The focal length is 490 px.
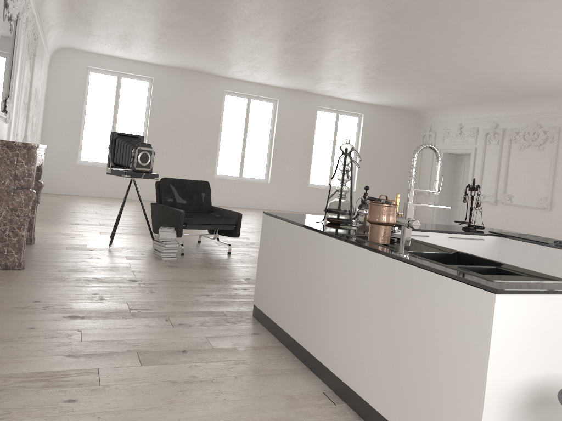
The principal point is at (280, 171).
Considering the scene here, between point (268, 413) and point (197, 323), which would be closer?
point (268, 413)

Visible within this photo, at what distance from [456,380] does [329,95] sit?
1403 centimetres

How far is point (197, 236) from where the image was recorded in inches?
318

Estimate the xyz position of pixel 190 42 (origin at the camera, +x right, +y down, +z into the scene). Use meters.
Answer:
(-1.99, -2.83, 10.61)

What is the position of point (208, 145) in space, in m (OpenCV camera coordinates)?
(-2.14, -0.77, 14.29)

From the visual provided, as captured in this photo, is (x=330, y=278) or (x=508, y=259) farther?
(x=508, y=259)

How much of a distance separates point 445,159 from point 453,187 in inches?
38.0

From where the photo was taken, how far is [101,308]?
385cm

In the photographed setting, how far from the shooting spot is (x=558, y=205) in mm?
11936

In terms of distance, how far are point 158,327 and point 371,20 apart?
604 cm

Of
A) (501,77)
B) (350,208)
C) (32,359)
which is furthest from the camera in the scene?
(501,77)

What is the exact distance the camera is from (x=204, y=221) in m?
6.44

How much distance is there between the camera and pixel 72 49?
12.7 m

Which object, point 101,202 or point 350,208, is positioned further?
point 101,202

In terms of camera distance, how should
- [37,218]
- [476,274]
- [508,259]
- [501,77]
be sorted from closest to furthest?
[476,274] < [508,259] < [37,218] < [501,77]

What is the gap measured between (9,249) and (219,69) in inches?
370

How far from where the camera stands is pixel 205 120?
14.2 metres

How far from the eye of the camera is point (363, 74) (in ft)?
39.1

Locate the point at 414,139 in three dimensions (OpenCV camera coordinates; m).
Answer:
(4.72, -1.14, 17.20)

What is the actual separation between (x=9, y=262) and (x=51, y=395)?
272 centimetres

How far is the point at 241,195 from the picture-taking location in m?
14.8

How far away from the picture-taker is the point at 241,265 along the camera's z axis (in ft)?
20.0

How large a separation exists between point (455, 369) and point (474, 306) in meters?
0.29
